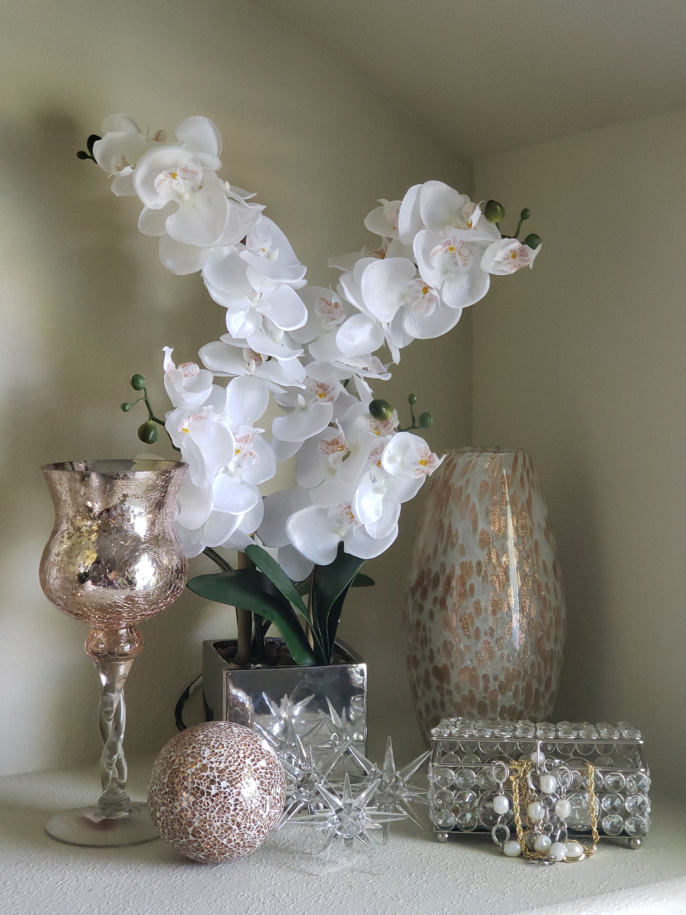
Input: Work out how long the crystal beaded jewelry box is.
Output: roughly 16.5 cm
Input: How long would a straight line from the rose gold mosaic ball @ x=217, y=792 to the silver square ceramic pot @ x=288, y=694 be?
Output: roughly 16.3 cm
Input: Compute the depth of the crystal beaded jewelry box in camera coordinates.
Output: roughly 103.3 cm
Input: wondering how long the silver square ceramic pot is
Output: roughly 13.5 cm
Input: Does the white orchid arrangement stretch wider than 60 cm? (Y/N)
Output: N
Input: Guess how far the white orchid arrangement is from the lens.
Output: roughly 107.1 cm
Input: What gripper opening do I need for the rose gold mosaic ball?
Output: roughly 10.0 cm
